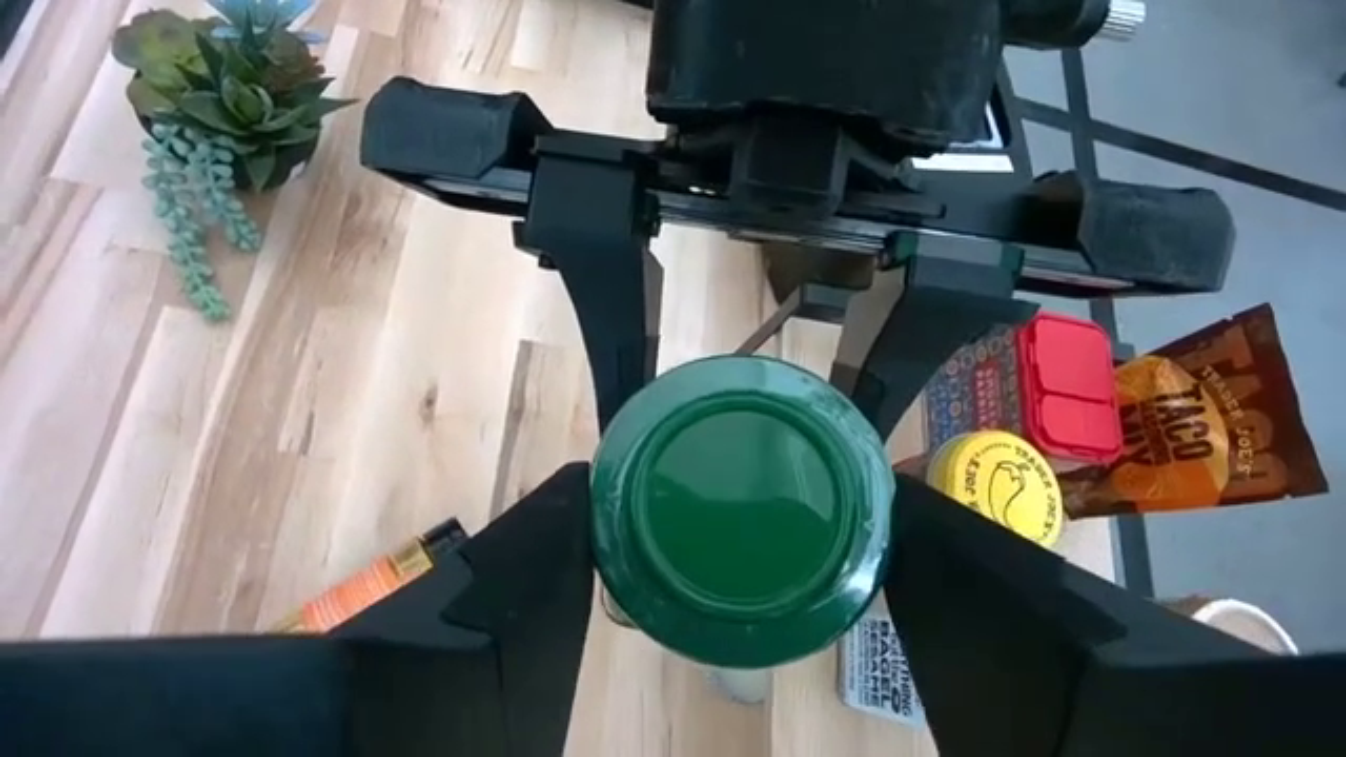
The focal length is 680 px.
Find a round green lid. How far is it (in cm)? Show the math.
Location: (741, 522)
Edges: (743, 356), (743, 671)
Apparent span = 671 - 356 = 315 px
Actual span ≈ 4.3 cm
Depth = focal length * actual span / apparent span = 680 * 4.3 / 315 = 9.3 cm
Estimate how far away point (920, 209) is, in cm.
15.0
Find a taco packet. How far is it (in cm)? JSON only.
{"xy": [1187, 432], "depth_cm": 30.8}
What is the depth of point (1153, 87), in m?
1.936
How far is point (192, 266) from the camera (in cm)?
43.0
